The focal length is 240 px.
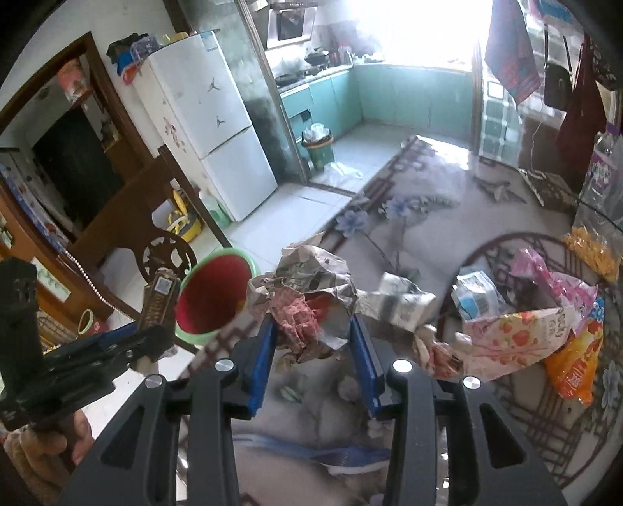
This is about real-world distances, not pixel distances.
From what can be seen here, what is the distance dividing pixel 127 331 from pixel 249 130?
67.23 inches

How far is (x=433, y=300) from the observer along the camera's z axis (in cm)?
24.0

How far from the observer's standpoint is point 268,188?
187.8cm

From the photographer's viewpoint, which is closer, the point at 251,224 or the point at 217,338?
the point at 217,338

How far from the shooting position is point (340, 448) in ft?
0.669

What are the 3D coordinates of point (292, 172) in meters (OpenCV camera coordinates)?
(-0.164, -0.741, 1.888)

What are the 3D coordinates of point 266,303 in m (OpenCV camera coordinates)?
(-0.026, 0.024, 0.135)

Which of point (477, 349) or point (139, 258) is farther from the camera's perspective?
point (139, 258)

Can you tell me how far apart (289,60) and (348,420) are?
297.1 cm

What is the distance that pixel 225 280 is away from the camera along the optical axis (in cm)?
62.9

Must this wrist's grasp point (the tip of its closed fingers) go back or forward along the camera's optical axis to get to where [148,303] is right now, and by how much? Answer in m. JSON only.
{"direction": "forward", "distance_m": 0.028}

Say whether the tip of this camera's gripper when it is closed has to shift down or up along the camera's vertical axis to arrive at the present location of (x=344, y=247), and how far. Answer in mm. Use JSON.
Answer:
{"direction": "up", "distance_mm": 60}

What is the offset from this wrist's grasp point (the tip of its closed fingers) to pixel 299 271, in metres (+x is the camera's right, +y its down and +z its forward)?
(-0.009, -0.031, 0.007)

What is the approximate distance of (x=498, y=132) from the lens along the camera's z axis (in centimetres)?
68.2

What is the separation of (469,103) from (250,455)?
8.759 ft

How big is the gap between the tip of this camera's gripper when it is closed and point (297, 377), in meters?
0.178

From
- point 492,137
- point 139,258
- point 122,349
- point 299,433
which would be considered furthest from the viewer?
point 492,137

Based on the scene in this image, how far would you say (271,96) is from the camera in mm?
1341

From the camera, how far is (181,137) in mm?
1243

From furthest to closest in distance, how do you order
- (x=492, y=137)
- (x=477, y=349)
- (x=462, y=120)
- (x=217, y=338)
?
1. (x=462, y=120)
2. (x=492, y=137)
3. (x=217, y=338)
4. (x=477, y=349)

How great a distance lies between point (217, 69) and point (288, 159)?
91.8 centimetres

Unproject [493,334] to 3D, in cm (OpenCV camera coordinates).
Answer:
(19.0, 7.6, 19.1)

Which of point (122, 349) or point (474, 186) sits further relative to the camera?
point (474, 186)

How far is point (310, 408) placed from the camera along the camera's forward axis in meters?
0.243

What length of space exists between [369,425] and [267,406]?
125mm

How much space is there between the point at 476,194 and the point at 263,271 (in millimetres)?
1230

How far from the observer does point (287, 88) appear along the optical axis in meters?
1.540
